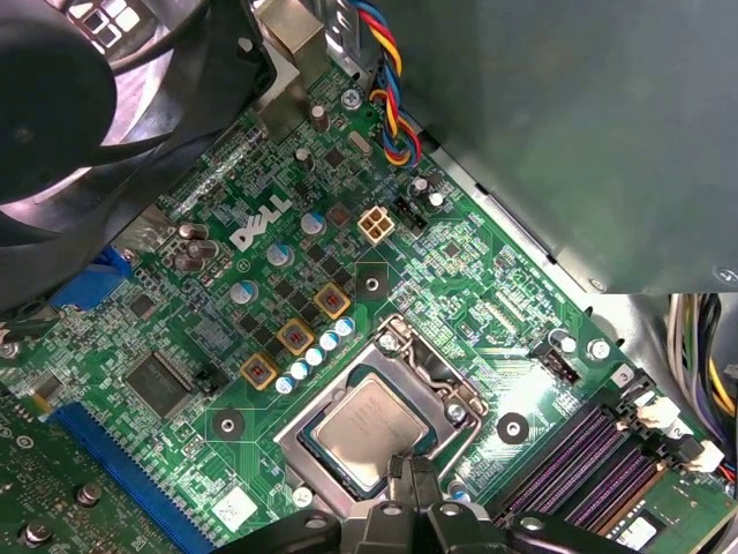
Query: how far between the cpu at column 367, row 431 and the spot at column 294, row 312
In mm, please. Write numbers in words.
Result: Fifty-one millimetres.
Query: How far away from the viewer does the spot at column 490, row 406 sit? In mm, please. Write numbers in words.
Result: One hundred seventy-one millimetres.
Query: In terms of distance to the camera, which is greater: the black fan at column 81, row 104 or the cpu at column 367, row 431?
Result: The cpu.
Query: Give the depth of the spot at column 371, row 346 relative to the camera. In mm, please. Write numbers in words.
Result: One hundred sixty-eight millimetres.
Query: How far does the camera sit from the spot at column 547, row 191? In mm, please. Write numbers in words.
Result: One hundred forty-five millimetres.
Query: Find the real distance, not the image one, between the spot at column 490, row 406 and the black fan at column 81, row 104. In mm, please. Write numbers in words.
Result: One hundred fifty-four millimetres.
